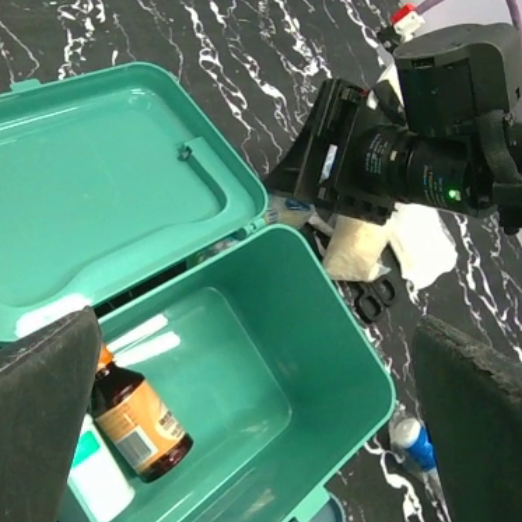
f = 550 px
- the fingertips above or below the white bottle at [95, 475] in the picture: above
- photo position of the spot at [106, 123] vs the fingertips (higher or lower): higher
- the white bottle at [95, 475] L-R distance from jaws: 10.1 centimetres to the left
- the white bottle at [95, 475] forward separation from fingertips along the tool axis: 3.3 centimetres
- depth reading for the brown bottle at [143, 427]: 36.8 centimetres
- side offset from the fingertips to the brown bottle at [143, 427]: 7.6 centimetres to the left
